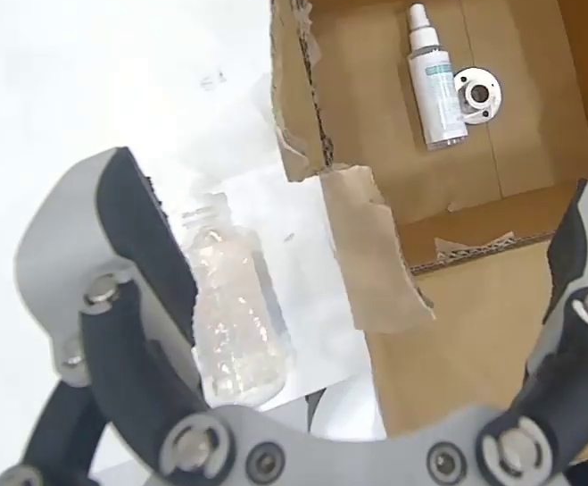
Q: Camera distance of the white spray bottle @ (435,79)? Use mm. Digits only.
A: 354
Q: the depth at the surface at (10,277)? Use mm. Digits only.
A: 429
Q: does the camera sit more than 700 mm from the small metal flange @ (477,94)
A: No
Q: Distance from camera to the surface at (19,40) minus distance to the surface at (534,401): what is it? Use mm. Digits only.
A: 329
